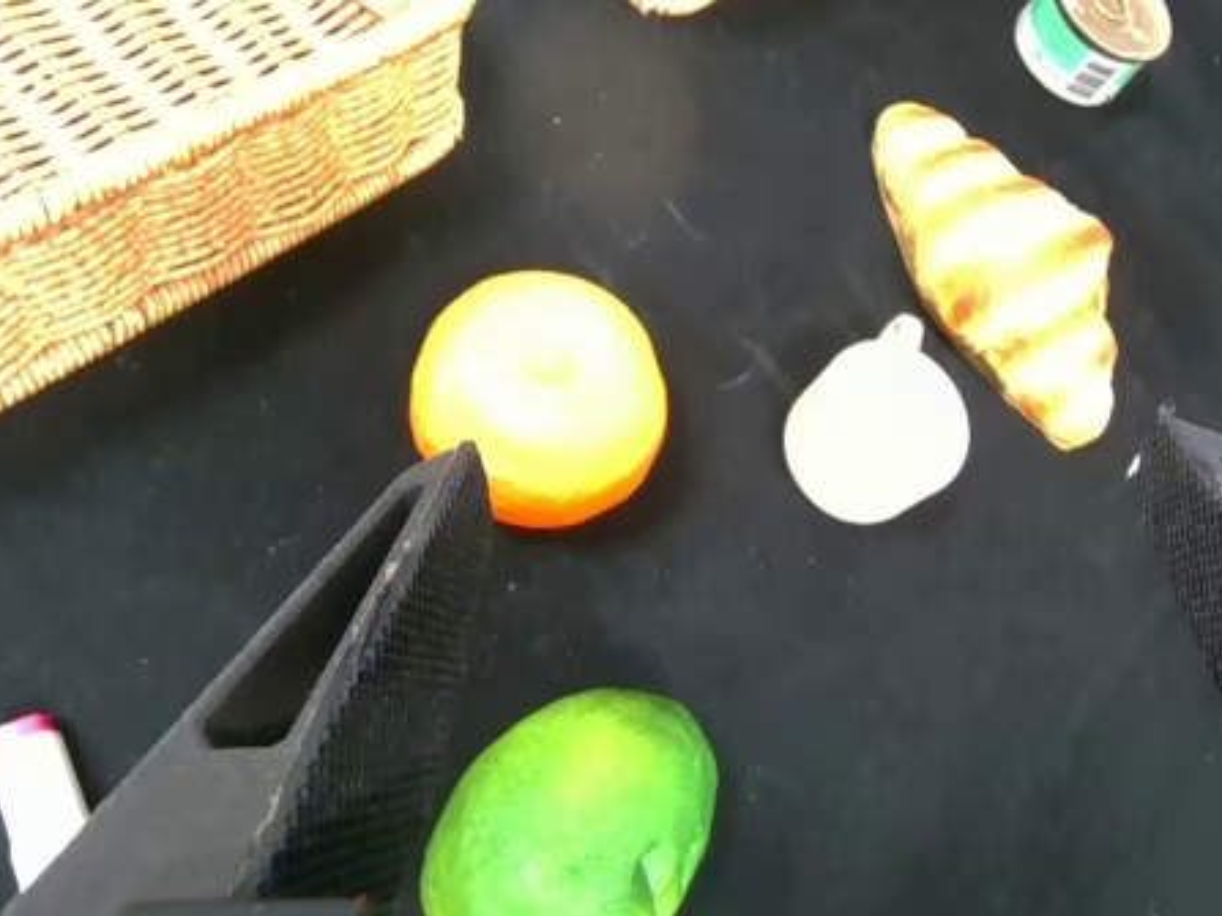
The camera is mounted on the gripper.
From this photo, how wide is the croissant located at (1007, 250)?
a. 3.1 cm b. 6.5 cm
b. 6.5 cm
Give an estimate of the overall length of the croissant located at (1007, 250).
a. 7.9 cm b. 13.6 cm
b. 13.6 cm
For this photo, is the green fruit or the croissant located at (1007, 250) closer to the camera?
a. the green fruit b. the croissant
a. the green fruit
